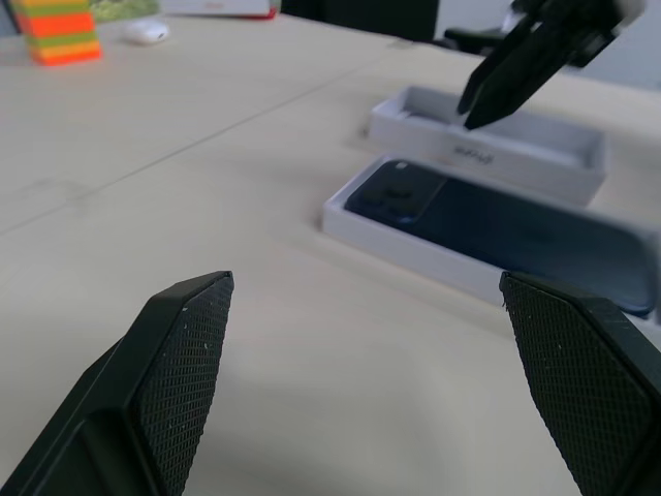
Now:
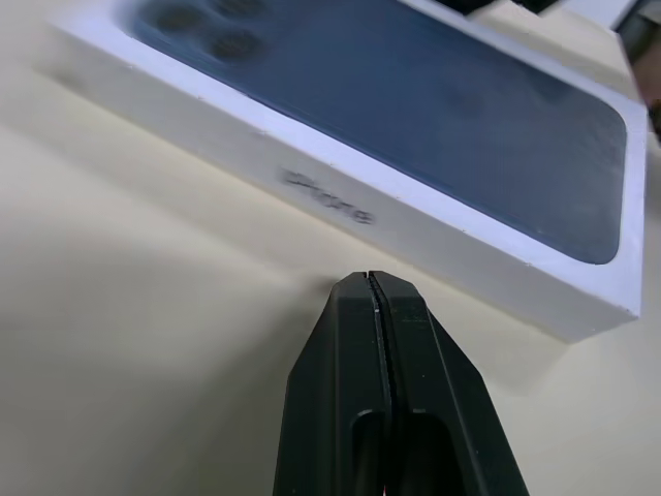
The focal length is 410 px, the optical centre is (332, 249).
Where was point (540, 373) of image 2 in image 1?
hidden
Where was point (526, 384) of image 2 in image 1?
hidden
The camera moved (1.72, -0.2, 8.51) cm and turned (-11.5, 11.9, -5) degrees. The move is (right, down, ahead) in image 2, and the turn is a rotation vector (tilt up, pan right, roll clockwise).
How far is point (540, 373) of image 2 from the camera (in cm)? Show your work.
In image 1: hidden, so can't triangulate
Estimated depth ≈ 10.6 cm
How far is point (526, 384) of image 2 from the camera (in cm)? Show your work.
In image 1: hidden, so can't triangulate
Estimated depth ≈ 10.2 cm
